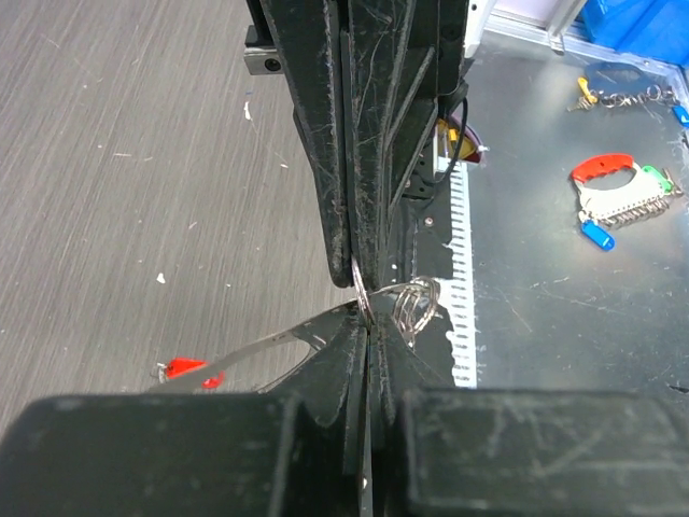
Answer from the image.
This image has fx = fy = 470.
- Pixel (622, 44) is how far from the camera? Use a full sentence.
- Pixel (622, 44) has a depth from the camera of 0.755 metres.
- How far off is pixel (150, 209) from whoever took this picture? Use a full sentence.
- Pixel (150, 209) has a depth from the camera of 0.487 metres.
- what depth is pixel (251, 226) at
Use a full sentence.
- The picture puts pixel (251, 226) at a depth of 0.498 metres.
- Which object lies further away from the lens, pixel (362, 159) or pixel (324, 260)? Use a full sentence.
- Between pixel (324, 260) and pixel (362, 159), the one that lies farther from the camera is pixel (324, 260).
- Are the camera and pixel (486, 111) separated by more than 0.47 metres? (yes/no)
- Yes.
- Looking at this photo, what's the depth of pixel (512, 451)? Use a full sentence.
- Pixel (512, 451) appears at a camera distance of 0.031 metres.
